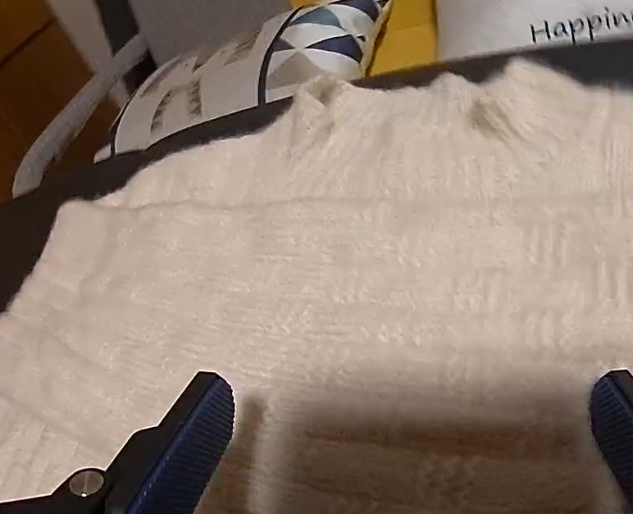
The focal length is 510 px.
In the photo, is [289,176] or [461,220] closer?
[461,220]

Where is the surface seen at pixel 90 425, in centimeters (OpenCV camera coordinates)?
(-9.6, 6.9, 18.8)

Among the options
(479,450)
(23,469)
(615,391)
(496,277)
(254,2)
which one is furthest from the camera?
(254,2)

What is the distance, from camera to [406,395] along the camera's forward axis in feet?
0.440

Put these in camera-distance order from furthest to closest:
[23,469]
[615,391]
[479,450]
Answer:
[23,469] → [479,450] → [615,391]

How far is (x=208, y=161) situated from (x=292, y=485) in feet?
0.672

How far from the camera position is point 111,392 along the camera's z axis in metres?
0.193

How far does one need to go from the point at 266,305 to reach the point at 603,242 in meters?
0.117

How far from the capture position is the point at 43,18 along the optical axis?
1.284m

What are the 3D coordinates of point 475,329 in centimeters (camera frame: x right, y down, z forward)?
(4.5, 2.1, 13.7)

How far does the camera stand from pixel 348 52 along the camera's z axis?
0.673 m

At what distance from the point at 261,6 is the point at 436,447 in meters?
0.921

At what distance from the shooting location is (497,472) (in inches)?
4.22

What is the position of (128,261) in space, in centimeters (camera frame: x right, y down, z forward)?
(-9.7, 0.3, 24.6)

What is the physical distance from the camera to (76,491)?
0.074m

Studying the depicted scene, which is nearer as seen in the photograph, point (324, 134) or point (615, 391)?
point (615, 391)

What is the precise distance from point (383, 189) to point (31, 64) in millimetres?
1487

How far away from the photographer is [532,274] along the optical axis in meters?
0.142

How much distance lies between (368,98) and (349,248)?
0.111 metres

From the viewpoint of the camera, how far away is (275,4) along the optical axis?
0.856 meters

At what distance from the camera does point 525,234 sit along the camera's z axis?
154 millimetres

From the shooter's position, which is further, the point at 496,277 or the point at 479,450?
the point at 496,277

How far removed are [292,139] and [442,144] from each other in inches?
3.42
